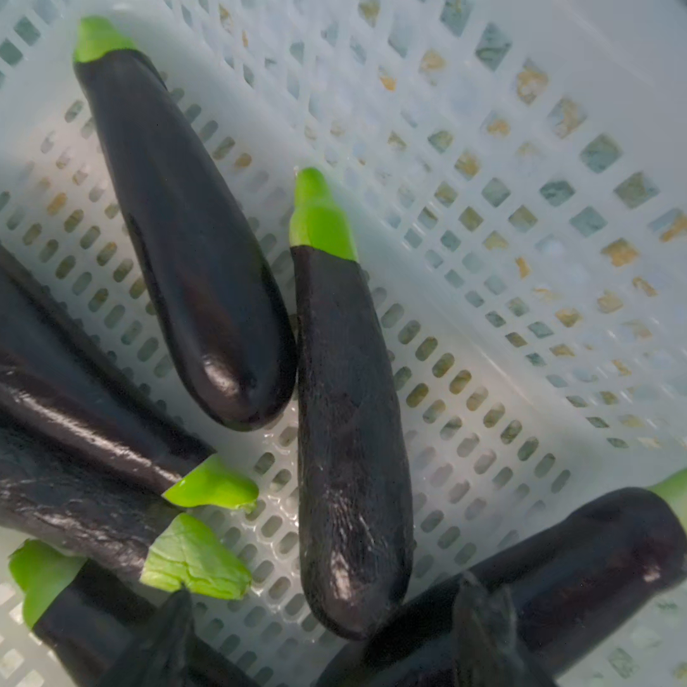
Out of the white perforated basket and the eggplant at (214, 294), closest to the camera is the white perforated basket.
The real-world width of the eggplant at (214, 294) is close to 0.037 m.
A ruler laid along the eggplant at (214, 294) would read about 0.138 m.
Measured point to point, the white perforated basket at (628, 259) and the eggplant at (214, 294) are 0.117 m apart.
